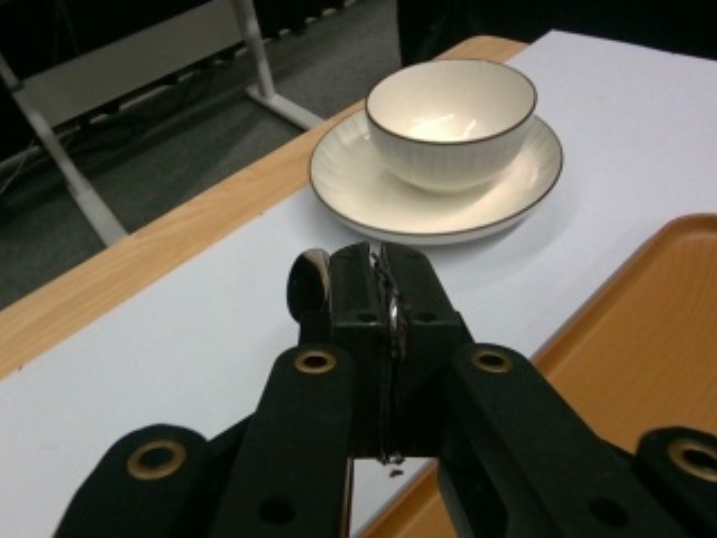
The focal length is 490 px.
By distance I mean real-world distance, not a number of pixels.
point-to-point distance the spot at (x=388, y=202)–the spot at (x=213, y=308): 149 mm
further back: the spot at (x=213, y=308) or the spot at (x=532, y=23): The spot at (x=532, y=23)
the spot at (x=590, y=283) depth: 301 mm
measured depth of the spot at (x=464, y=178): 323 mm
